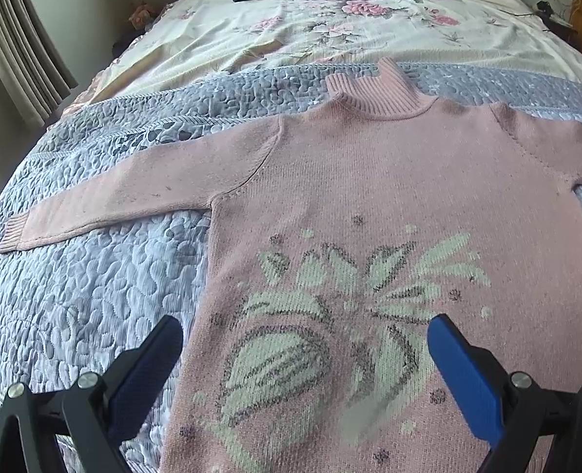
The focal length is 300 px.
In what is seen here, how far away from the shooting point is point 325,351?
0.22 m

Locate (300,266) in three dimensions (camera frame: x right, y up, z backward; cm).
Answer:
(0.9, -2.8, -27.2)

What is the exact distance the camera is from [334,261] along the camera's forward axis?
0.27m

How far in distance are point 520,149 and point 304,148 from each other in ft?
1.01

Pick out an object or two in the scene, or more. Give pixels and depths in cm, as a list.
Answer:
- pale floral motif (388, 267): 26.3 cm

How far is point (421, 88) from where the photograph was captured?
44.7cm

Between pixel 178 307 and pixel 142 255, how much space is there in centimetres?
8.5

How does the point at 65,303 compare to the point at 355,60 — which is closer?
the point at 65,303

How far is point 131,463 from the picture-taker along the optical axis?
0.18m

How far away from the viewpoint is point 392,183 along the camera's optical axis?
0.33 meters

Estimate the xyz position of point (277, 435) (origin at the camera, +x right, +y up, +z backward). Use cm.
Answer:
(-1.2, -14.5, -18.5)

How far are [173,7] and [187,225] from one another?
1.43 meters

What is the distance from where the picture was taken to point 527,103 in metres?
0.36

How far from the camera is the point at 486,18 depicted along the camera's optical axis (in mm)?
612

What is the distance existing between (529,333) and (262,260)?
0.849 feet

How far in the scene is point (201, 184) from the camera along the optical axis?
1.191 feet

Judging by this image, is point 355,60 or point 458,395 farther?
point 355,60

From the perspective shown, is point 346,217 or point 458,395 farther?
point 346,217
